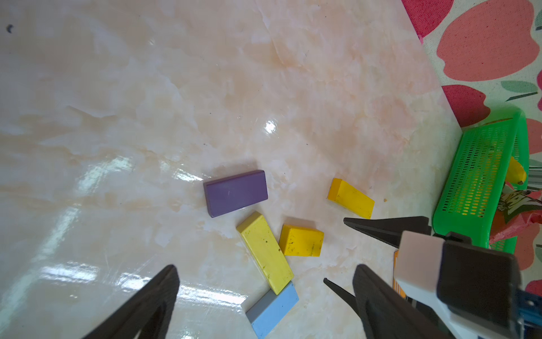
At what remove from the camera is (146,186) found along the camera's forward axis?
15.5 centimetres

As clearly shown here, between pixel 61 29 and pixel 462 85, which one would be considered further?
pixel 462 85

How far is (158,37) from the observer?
154mm

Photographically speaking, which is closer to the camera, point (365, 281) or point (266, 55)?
point (365, 281)

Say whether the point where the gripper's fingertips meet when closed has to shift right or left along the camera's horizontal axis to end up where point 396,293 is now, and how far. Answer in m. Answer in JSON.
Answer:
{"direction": "right", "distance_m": 0.048}

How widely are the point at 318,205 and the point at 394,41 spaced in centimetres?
30.8

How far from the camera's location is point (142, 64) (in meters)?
0.149

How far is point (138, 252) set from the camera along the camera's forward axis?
0.509 ft

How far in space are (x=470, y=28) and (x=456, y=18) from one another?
0.122 feet

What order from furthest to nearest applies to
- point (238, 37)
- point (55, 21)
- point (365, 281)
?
1. point (238, 37)
2. point (55, 21)
3. point (365, 281)

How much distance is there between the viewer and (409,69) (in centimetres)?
36.3

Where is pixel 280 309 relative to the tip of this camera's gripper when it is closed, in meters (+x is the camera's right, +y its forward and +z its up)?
(0.014, 0.123, -0.104)

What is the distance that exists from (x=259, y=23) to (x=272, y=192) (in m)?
0.171

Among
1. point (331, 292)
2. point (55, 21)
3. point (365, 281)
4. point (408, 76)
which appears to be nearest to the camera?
point (365, 281)

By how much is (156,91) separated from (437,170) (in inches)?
23.19

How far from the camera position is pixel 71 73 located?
12.9 cm

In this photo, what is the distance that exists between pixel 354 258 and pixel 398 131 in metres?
0.231

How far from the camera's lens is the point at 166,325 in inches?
3.31

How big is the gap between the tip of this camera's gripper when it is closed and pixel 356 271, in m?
0.044

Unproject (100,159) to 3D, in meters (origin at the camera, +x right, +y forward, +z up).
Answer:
(-0.123, 0.139, 0.005)

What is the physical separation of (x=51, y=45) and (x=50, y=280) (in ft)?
0.486

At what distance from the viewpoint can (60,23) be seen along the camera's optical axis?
0.411ft

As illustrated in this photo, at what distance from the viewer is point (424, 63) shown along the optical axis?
1.291ft

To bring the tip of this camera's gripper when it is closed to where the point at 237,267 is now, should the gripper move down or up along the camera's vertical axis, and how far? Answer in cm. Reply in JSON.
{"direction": "down", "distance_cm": 5.1}

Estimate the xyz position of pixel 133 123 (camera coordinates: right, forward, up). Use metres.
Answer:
(-0.105, 0.148, 0.032)

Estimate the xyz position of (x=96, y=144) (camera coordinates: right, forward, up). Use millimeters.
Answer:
(-125, 138, 15)

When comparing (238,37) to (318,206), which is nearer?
(238,37)
